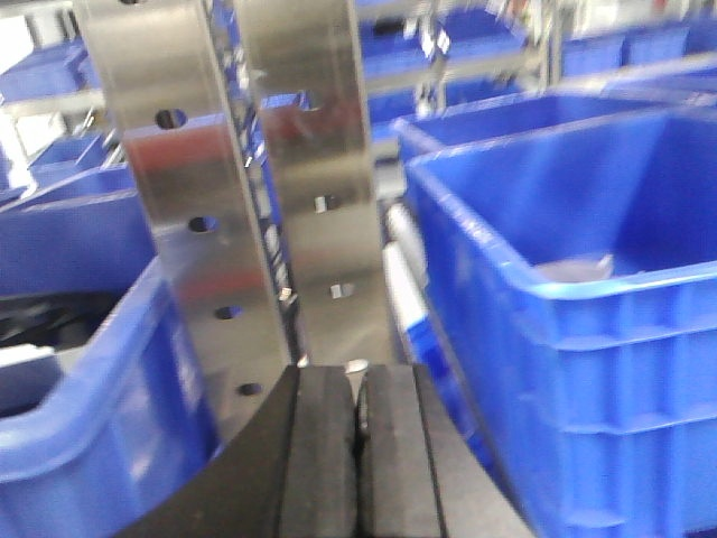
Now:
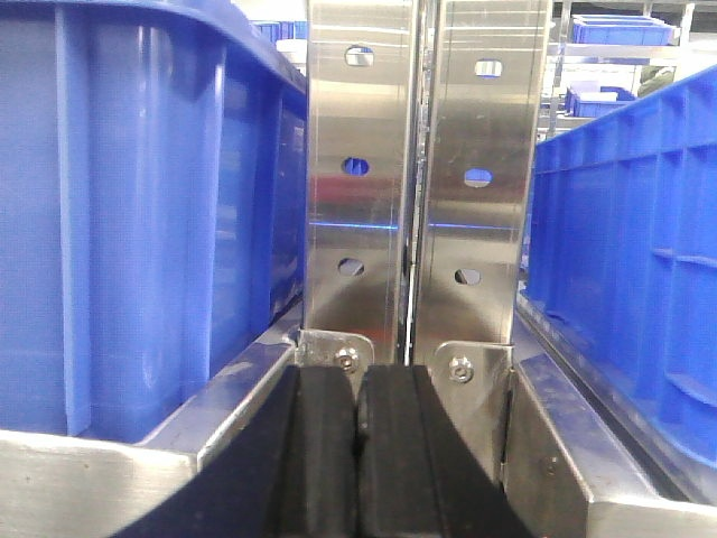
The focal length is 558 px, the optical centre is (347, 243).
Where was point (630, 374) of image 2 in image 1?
[526, 469]
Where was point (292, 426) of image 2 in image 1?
on the gripper
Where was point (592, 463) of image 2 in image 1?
out of view
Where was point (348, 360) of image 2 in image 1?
hidden
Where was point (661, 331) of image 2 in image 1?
[541, 455]
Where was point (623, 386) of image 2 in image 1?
[522, 479]
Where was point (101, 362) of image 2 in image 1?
out of view
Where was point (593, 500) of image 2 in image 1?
out of view
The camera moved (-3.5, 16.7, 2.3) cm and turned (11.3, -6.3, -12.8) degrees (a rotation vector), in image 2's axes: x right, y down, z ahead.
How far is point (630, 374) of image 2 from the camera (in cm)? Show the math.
In image 1: (526, 469)
Lens distortion: small
With the camera's turn undone = (526, 469) rotated by (-11.3, 6.3, 12.8) degrees = (544, 672)
Parallax in y = 672 - 374 = 298 px
Pixels from centre = 672 - 243 = 429 px
Depth = (focal length · move down - pixels from centre · move ahead) / parallax = (558 · 16.7 - 429 · 2.3) / 298 = (9318.6 - 986.7) / 298 = 8331.9 / 298 = 28.0 cm
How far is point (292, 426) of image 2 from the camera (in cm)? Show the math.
In image 1: it moves with the camera, so can't triangulate
Depth ≈ 8.9 cm
